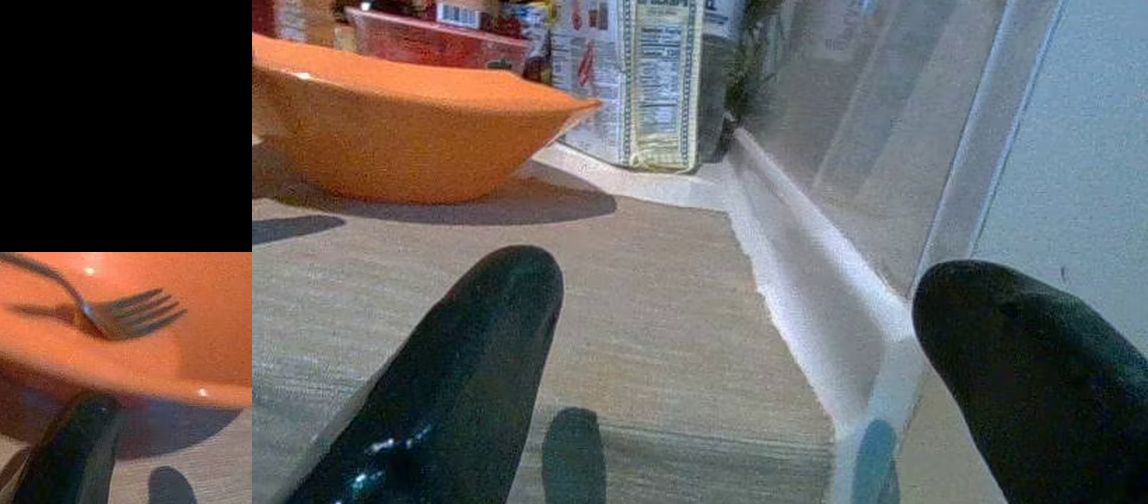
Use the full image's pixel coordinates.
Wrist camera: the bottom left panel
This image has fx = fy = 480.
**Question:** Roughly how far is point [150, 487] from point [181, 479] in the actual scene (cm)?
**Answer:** 1.3 centimetres

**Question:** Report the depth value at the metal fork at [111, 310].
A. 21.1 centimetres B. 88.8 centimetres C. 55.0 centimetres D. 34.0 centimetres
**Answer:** A

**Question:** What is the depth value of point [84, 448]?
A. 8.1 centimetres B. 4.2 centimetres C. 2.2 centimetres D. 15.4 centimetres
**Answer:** A

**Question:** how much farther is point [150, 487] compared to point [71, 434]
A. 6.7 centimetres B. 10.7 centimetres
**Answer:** A

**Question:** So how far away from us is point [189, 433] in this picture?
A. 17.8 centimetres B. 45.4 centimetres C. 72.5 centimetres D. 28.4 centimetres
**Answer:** A

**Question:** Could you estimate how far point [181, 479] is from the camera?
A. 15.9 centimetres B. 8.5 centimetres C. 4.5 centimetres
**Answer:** A

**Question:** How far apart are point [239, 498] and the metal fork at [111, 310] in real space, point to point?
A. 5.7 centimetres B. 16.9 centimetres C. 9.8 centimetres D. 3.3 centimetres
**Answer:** C

